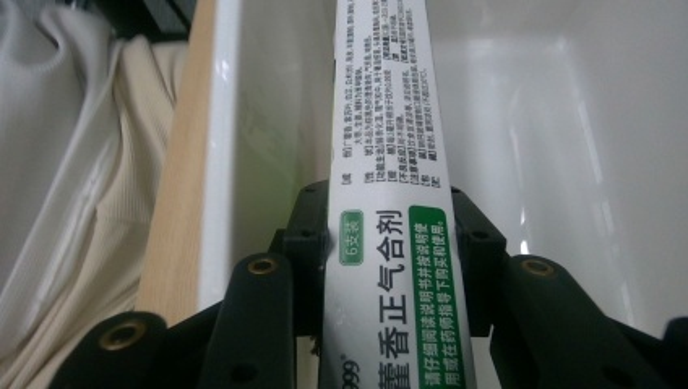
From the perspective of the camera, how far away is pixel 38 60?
10.30 inches

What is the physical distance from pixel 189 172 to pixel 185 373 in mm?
189

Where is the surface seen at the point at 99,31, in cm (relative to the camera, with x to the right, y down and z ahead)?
(-21.4, -14.3, 30.7)

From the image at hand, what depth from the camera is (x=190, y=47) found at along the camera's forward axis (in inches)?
9.99

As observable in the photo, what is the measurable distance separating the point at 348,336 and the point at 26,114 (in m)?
0.29

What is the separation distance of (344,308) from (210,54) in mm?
238

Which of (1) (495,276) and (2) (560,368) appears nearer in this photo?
(2) (560,368)

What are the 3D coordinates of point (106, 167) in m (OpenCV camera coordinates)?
(-0.178, -0.020, 0.264)

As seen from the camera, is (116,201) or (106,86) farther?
(106,86)

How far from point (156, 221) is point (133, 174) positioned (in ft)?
0.23

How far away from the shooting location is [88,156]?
0.26 meters

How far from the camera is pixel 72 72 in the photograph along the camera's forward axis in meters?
0.27

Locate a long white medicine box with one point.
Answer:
[390,146]

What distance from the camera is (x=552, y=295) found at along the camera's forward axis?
0.206 ft

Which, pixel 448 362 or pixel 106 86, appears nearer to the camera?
pixel 448 362

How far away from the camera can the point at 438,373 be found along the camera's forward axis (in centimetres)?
6.4

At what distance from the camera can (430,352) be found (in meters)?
0.07

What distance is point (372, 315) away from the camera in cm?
6.9
